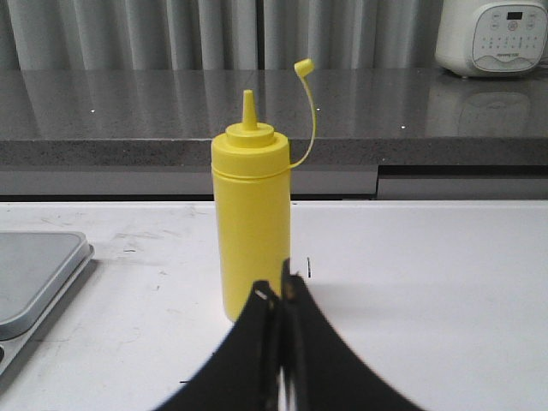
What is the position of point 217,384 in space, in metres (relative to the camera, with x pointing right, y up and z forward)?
(-0.008, -0.030, 0.068)

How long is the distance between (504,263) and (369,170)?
0.663 ft

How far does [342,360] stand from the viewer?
0.243ft

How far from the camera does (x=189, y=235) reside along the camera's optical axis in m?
0.516

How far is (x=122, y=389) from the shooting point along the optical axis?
12.40 inches

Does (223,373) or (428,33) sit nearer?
(223,373)

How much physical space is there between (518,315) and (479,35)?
661mm

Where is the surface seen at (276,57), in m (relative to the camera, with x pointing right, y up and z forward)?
(0.014, 0.341, 1.045)

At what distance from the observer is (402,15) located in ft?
3.358

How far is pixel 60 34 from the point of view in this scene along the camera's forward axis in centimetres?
104.2

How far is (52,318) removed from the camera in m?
0.385

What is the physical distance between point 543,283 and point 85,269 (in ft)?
1.537

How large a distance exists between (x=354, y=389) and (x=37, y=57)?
1.212m

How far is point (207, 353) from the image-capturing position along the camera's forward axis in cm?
34.5

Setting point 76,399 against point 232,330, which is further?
point 76,399

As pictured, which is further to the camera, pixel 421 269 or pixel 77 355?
pixel 421 269

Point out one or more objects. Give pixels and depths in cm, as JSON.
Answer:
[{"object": "bottle", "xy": [250, 226], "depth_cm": 32.2}, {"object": "white appliance", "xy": [492, 36], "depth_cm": 84.5}]

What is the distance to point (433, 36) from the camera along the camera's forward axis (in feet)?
3.424
